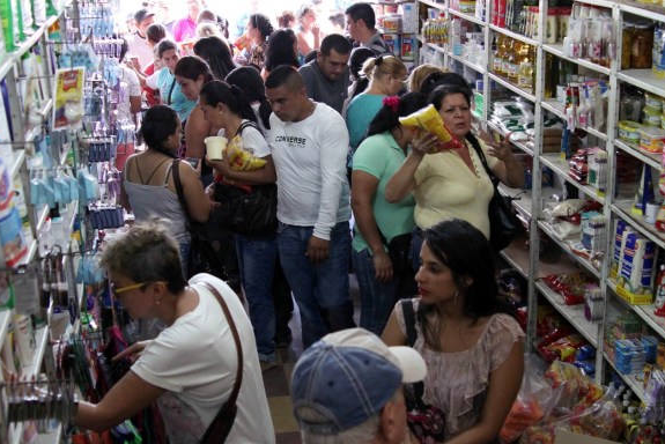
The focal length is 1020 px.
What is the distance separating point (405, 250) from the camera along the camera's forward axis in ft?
15.4

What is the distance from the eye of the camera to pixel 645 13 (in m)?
4.24

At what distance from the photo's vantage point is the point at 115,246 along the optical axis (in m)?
2.92

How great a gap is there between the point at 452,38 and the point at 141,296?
17.4 feet

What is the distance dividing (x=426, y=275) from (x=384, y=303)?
1.91m

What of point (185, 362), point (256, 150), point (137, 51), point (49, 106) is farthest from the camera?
point (137, 51)

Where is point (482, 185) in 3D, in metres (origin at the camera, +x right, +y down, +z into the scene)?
(0.66, -0.16, 4.47)

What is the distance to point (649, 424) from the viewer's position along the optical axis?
4.48 m

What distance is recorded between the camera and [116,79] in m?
5.82

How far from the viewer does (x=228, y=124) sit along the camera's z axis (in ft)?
17.2

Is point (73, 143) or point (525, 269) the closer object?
point (73, 143)

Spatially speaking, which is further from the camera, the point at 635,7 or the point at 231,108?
the point at 231,108

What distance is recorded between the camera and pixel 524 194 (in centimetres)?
609

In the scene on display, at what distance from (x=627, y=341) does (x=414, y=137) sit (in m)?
1.39

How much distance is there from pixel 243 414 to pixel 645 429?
2.27 m

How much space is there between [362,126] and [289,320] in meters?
1.45

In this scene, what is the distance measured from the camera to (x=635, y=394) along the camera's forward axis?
4825mm

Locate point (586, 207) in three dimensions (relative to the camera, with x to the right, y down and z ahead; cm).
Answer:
(131, -7, 527)

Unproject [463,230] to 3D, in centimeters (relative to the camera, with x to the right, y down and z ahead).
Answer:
(38, 3, 300)

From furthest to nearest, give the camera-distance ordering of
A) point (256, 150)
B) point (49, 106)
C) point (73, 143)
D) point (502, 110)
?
1. point (502, 110)
2. point (256, 150)
3. point (73, 143)
4. point (49, 106)

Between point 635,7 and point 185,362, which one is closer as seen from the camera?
point 185,362

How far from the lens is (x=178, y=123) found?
16.6 feet

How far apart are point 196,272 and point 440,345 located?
2613 millimetres
